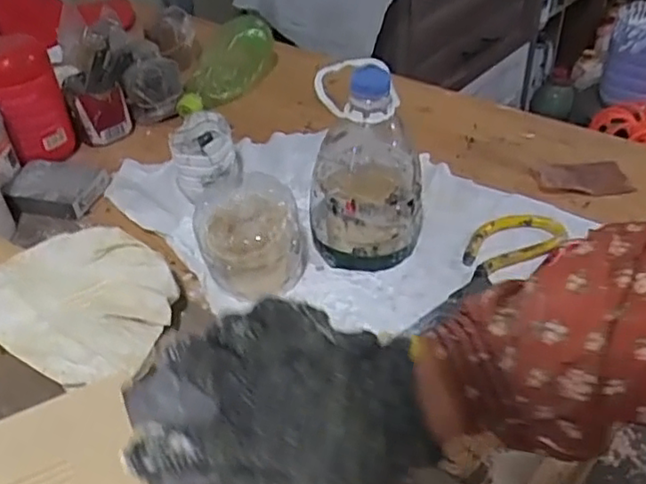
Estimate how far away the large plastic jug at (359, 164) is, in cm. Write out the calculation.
Edges: (367, 58), (367, 271)
True size ≈ 18.7 cm
Apparent size = 271 − 58 = 213 px
Focal length ≈ 640 px
Distance from the camera = focal length × true size ÷ apparent size = 640 × 18.7 ÷ 213 = 56.2 cm
